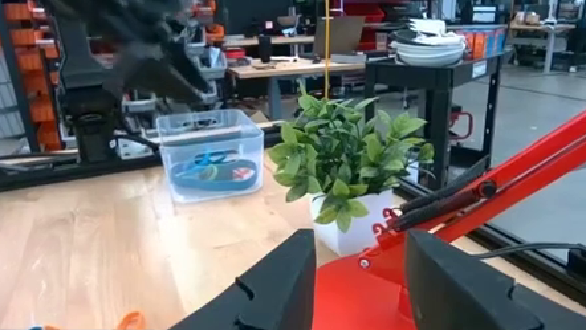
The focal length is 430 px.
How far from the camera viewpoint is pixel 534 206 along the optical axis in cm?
225.5

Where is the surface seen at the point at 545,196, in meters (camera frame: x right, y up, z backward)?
(1.436, -0.181, -2.351)

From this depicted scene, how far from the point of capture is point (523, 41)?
189.28 inches

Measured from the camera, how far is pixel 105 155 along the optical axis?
0.688 metres

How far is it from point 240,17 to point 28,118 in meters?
2.452

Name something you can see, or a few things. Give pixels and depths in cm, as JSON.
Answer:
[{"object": "bin", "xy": [210, 158], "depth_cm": 57.1}]

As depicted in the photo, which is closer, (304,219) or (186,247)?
(186,247)

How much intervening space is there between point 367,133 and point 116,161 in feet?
1.492

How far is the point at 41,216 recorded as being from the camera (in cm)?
54.5

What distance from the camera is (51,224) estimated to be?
1.718 ft

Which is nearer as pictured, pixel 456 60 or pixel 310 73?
pixel 456 60

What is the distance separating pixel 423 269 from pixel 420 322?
0.012 metres

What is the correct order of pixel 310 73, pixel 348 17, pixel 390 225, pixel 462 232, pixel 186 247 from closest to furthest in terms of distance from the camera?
pixel 462 232 → pixel 390 225 → pixel 186 247 → pixel 310 73 → pixel 348 17

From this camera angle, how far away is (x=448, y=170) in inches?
86.51

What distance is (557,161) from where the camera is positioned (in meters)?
0.221

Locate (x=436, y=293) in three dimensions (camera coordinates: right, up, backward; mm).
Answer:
(28, -25, -82)

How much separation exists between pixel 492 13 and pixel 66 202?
17.269 feet

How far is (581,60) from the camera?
4.779 meters
